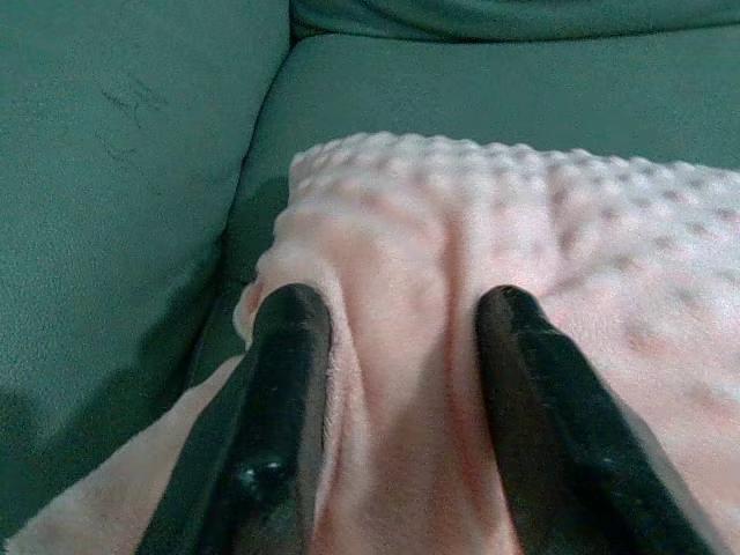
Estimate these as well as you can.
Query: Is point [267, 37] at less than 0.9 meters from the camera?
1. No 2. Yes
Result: 2
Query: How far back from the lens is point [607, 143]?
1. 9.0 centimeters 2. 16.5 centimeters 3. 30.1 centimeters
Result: 3
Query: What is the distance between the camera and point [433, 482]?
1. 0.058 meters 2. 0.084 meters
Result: 2
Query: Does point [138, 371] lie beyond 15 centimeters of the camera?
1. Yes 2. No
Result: 1
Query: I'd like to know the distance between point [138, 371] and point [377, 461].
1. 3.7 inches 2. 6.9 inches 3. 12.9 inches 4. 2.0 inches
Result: 2
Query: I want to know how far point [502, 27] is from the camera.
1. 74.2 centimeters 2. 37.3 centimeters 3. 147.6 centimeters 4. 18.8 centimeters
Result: 2
